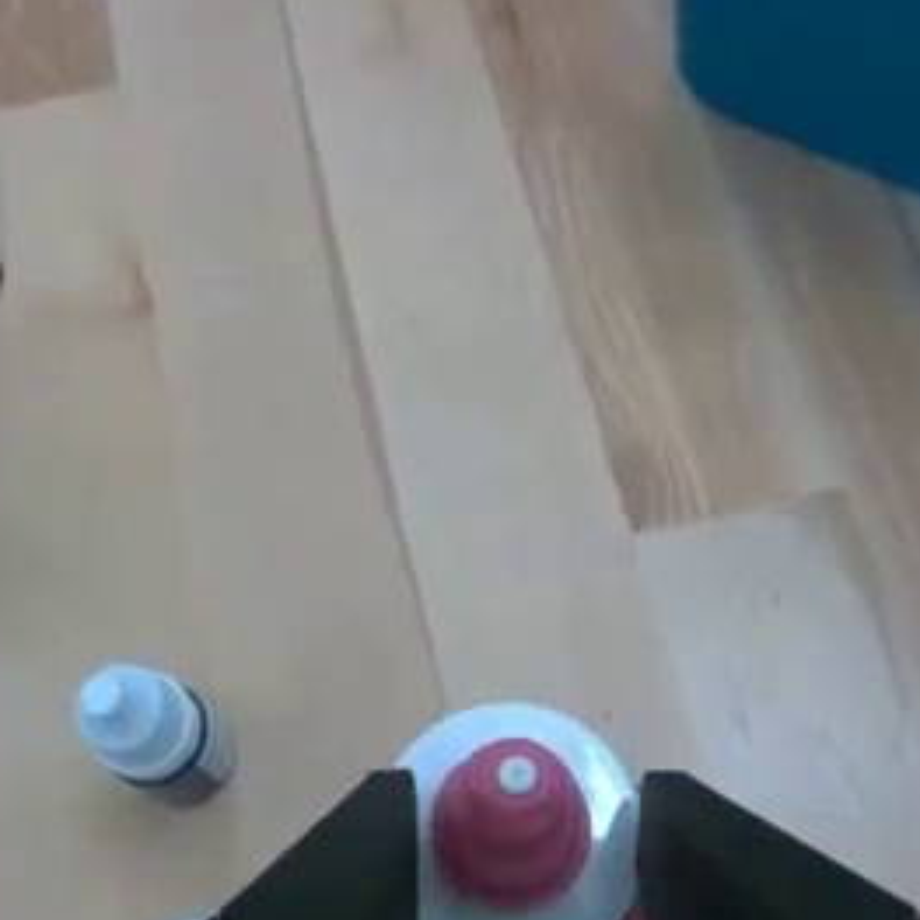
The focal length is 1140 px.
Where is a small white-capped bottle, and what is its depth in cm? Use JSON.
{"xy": [155, 736], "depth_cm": 17.8}
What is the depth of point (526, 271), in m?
0.249
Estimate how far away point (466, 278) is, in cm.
24.9
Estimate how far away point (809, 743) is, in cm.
20.9
